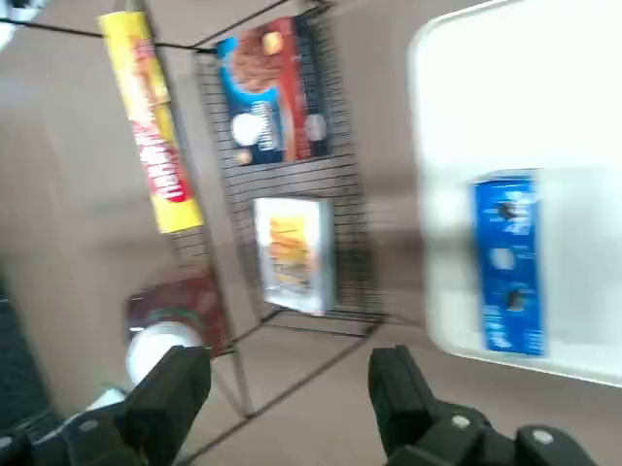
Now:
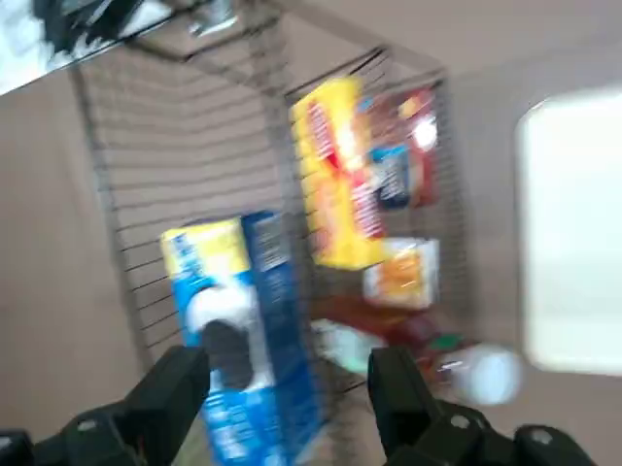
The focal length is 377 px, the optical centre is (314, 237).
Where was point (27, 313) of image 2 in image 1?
[47, 257]
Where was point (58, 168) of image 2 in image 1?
[44, 125]
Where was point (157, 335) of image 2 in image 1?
[130, 285]
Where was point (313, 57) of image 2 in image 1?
out of view
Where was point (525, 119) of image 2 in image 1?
[426, 52]
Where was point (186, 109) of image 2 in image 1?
hidden
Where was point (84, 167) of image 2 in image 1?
[60, 124]
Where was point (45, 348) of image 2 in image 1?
[62, 288]
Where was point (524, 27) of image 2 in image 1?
out of view
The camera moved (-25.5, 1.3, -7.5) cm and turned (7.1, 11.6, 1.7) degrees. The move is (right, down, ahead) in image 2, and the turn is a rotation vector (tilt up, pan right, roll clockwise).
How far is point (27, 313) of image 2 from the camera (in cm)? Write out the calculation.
In image 1: (47, 257)
Lens distortion: small
Corrected for the turn = (47, 257) rotated by (-7.1, -11.6, -1.7) degrees = (-94, 324)
Parallax in x = -94 - 27 = -121 px
Pixels from centre = -94 - 314 = -408 px
Depth = (focal length × move right - pixels from centre × move ahead) / parallax = (377 × (-25.5) - (-408) × (-7.5)) / (-121) = (-9613.5 - 3060) / (-121) = -12673.5 / (-121) = 104.7 cm
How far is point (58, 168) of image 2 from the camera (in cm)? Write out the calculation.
In image 1: (44, 125)
Lens distortion: small
Corrected for the turn = (44, 125) rotated by (-7.1, -11.6, -1.7) degrees = (-85, 168)
Parallax in x = -85 - 58 = -143 px
Pixels from centre = -85 - 314 = -399 px
Depth = (focal length × move right - pixels from centre × move ahead) / parallax = (377 × (-25.5) - (-399) × (-7.5)) / (-143) = (-9613.5 - 2992.5) / (-143) = -12606 / (-143) = 88.2 cm
